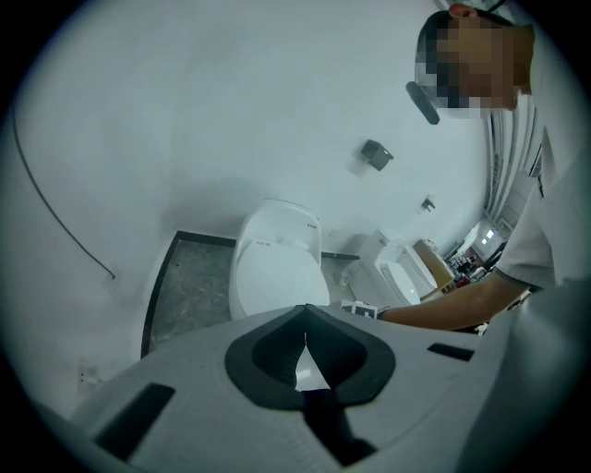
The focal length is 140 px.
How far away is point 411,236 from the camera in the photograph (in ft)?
5.677

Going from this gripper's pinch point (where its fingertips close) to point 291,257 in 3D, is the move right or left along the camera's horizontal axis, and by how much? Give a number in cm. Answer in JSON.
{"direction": "left", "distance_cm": 4.9}

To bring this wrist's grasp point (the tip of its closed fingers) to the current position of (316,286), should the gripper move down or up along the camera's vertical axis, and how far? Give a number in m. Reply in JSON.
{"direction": "down", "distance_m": 0.175}

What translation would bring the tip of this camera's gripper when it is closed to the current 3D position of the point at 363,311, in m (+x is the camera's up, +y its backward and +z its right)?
(-0.111, -0.159, 0.130)

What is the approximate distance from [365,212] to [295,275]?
2.943 feet

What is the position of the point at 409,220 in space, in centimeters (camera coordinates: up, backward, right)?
(19.5, -141.8, 130.6)

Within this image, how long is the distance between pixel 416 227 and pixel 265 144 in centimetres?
204.9

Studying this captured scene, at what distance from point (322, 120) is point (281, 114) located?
0.711 ft

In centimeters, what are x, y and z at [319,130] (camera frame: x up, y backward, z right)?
(56.4, -63.6, 10.0)

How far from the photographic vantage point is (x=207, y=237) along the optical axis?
944 mm

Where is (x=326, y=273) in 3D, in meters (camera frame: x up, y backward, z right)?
(-0.365, -1.325, 0.257)

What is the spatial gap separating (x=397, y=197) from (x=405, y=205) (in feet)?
0.719

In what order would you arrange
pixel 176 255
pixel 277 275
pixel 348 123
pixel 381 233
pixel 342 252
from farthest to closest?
pixel 342 252 > pixel 381 233 > pixel 176 255 > pixel 348 123 > pixel 277 275

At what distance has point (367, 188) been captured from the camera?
97.9 cm

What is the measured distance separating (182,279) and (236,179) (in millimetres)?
719

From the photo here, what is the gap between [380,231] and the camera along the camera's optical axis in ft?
3.559

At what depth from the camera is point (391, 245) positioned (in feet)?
3.474

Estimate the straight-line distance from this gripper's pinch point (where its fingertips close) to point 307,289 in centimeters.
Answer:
50.0

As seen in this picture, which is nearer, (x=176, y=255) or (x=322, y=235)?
(x=176, y=255)

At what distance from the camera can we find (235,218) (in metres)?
0.900

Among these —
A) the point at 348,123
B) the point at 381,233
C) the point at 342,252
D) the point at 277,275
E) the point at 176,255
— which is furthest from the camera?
the point at 342,252

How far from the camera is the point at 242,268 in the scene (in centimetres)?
51.3

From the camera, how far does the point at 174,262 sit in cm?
76.2

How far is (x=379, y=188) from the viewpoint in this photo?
1.000m

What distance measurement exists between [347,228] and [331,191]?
17.93 inches

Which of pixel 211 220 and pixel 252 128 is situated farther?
pixel 211 220
